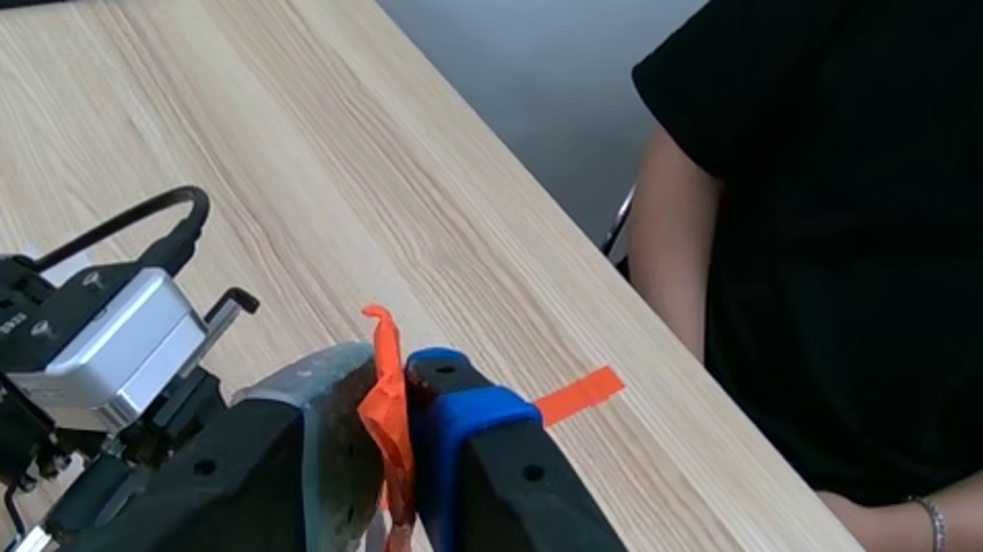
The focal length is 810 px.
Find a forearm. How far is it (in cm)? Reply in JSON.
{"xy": [672, 230], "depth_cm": 74.2}
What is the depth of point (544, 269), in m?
0.590
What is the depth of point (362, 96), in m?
0.660
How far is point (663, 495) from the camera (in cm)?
50.2
